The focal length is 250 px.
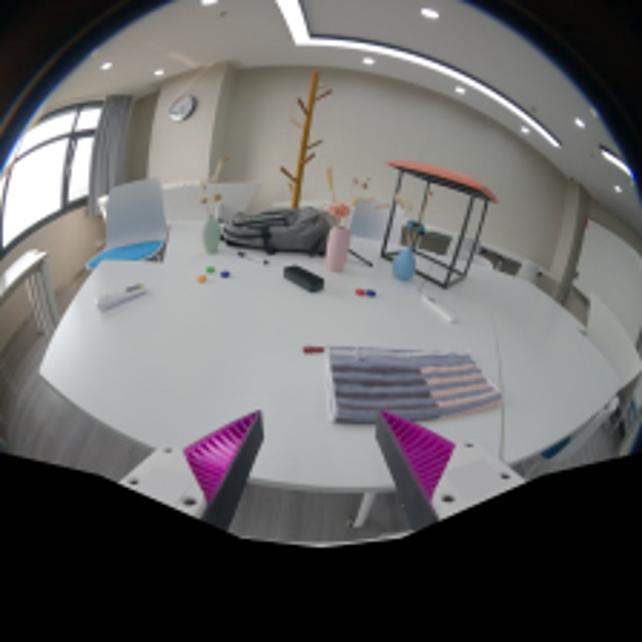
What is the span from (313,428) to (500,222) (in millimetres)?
3721

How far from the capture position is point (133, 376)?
33.5 centimetres

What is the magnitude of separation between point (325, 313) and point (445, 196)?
9.569ft

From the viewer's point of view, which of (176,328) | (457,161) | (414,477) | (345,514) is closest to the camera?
(414,477)

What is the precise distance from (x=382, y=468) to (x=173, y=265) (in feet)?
2.802

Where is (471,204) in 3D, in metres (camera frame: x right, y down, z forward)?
(0.550, -0.422, 0.725)

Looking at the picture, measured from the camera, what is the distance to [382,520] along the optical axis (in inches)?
31.49

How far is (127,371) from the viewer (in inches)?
13.43

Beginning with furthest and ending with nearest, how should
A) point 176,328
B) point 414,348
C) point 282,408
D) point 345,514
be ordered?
point 345,514
point 414,348
point 176,328
point 282,408

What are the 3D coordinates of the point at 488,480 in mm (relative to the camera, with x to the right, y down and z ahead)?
(64, 61, 63)

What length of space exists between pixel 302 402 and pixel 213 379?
15.1 centimetres

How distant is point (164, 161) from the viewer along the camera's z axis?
2.044 meters

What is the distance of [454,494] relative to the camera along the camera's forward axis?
0.062 metres

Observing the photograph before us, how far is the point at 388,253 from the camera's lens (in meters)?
1.129

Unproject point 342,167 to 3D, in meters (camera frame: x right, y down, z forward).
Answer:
(0.242, -1.752, 2.498)

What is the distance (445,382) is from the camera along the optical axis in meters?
0.428

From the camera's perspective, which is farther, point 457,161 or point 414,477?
point 457,161

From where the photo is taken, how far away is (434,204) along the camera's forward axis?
8.695ft

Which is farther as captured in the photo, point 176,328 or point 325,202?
point 325,202

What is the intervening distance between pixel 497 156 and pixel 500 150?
0.127m

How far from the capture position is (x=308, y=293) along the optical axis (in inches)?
27.06

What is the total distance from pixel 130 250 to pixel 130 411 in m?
1.110
